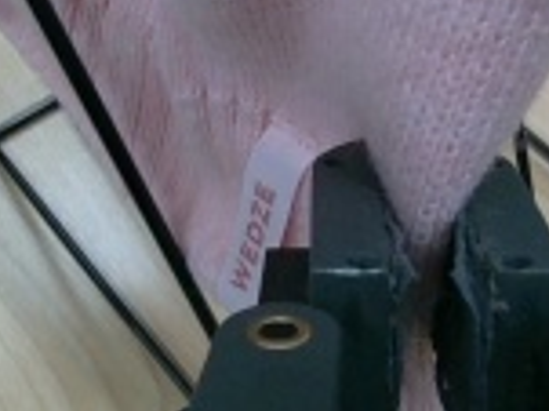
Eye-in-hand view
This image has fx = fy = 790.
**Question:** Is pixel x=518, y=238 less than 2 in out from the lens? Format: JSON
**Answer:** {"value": false}

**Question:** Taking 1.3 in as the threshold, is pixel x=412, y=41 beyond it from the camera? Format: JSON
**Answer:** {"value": true}

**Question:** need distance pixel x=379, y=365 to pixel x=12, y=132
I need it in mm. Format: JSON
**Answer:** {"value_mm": 249}

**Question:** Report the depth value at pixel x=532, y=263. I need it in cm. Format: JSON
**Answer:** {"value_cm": 7.7}

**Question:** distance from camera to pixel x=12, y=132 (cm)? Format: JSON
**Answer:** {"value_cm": 30.0}

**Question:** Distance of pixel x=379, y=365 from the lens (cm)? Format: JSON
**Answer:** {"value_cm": 7.9}

